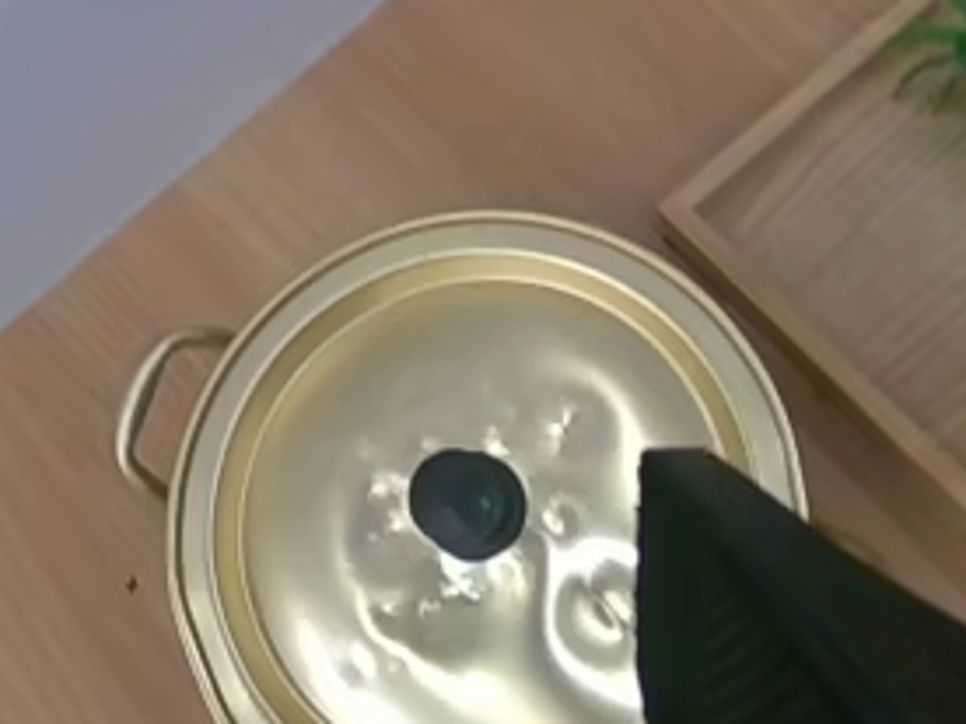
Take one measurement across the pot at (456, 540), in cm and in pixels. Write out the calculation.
Real size ≈ 16.9 cm
Opposite edges: (200, 685), (778, 402)
Apparent size = √((778 - 200)² + (685 - 402)²) = 644 px
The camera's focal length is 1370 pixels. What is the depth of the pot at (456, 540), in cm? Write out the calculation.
Depth = focal length × real size / apparent size = 1370 × 16.9 / 644 = 36.0 cm
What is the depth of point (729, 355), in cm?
36.1
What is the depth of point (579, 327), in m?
0.377
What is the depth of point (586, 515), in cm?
35.1
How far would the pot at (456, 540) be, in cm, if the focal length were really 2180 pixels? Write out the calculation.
Depth = focal length × real size / apparent size = 2180 × 16.9 / 644 = 57.2 cm
